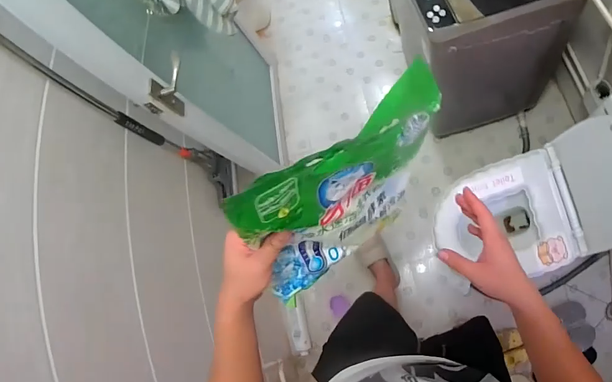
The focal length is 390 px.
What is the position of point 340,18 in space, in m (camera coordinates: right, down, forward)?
(0.163, -0.896, 1.853)

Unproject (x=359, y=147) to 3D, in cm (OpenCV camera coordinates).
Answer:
(5.0, -4.0, 35.2)

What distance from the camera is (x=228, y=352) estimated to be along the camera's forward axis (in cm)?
46.4

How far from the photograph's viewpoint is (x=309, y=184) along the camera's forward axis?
0.388 metres

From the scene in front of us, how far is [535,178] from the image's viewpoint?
1.045 meters

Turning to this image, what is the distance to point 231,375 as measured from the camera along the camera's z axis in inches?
18.06

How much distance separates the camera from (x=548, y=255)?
0.997m

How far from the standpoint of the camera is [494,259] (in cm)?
44.4

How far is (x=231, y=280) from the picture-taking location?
45.4 centimetres

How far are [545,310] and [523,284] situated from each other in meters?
0.046

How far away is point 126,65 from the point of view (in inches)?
30.24

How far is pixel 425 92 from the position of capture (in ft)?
1.255

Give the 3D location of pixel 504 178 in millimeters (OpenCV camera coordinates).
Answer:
(605, -21, 1075)
